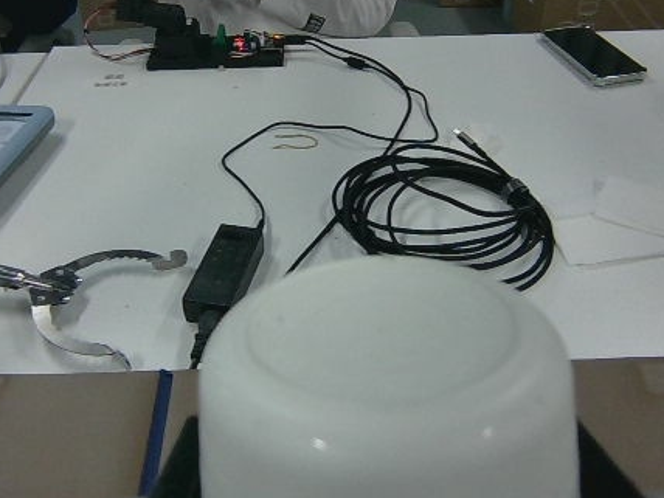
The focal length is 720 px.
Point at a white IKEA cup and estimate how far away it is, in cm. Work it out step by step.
Position in the image: (387, 397)
Endpoints: (199, 408), (573, 408)
Apparent size = 573 - 199 = 374 px
True size ~ 5.7 cm
Distance from the camera = focal length * true size / apparent size = 720 * 5.7 / 374 = 11.0 cm
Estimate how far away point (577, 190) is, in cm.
78.6
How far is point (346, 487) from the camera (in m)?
0.093
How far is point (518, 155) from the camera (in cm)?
84.1
